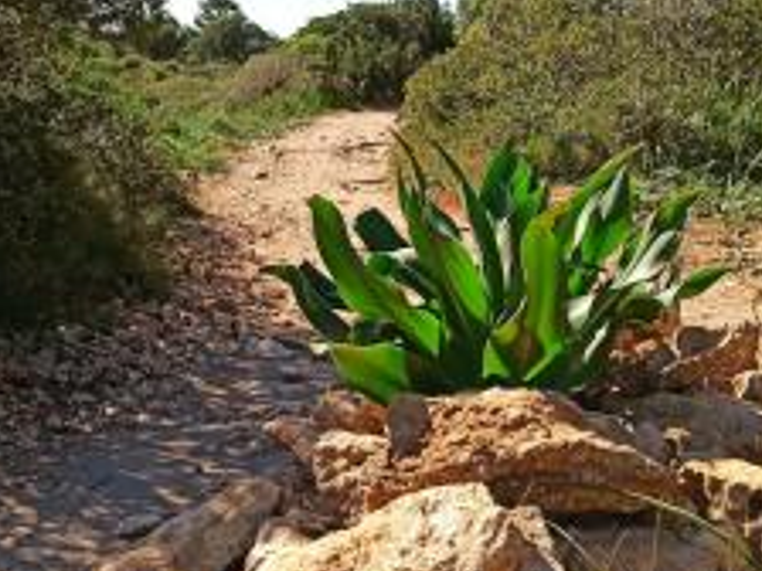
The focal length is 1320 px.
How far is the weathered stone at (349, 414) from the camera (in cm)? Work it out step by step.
Edge pixels: (312, 407), (386, 414)
True size ≈ 21.6 cm
Size in the image = √((386 − 312)² + (414 − 407)²) = 74 px
Distance = focal length × true size ÷ size in the image = 1320 × 21.6 ÷ 74 = 385.3 cm
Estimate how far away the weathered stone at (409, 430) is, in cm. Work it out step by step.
Edge pixels: (409, 395), (409, 457)
True size ≈ 15.6 cm
Size in the image = 457 − 395 = 62 px
Distance = focal length × true size ÷ size in the image = 1320 × 15.6 ÷ 62 = 332.1 cm
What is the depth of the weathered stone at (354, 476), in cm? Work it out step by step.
Edge pixels: (345, 430), (345, 523)
True size ≈ 24.1 cm
Size in the image = 523 − 430 = 93 px
Distance = focal length × true size ÷ size in the image = 1320 × 24.1 ÷ 93 = 342.1 cm
